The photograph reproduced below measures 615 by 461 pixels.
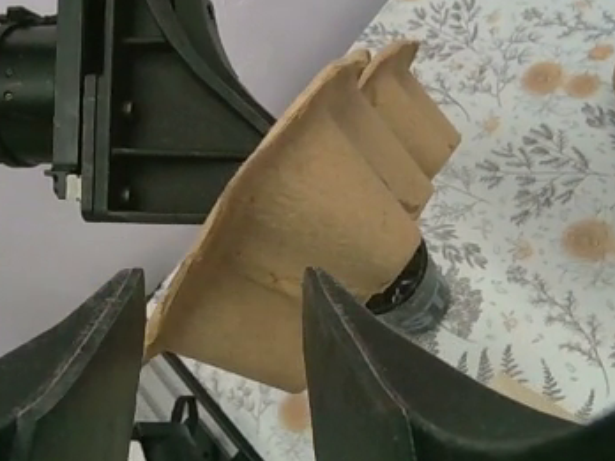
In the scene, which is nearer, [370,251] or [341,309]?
[341,309]

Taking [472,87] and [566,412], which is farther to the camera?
[472,87]

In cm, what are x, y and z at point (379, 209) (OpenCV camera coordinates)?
(1.7, -0.5, 16.9)

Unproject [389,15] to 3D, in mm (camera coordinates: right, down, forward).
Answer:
(99, -264, 853)

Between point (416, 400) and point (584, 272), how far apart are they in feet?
1.850

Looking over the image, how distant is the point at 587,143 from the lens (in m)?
0.652

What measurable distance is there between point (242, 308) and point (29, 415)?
107 mm

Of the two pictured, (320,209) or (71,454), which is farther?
(320,209)

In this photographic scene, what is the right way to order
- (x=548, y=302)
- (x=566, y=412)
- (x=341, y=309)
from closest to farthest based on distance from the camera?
(x=341, y=309), (x=566, y=412), (x=548, y=302)

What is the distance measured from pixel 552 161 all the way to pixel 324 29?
0.345 m

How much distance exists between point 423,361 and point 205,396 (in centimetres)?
67.5

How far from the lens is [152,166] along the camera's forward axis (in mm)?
237

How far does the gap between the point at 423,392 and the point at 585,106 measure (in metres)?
0.647

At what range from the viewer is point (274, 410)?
0.692m

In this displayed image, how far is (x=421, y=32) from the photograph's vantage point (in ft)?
2.666

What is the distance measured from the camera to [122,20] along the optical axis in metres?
0.231

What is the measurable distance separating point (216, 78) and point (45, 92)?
68mm

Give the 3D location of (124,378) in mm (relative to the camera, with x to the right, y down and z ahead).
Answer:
(-31, 25, 118)

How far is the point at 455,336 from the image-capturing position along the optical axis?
0.634m

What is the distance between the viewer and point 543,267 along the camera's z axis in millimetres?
623

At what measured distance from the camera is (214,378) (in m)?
0.744

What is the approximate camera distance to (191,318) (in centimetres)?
17.5

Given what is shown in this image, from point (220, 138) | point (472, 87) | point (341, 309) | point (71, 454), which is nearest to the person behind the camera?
point (71, 454)
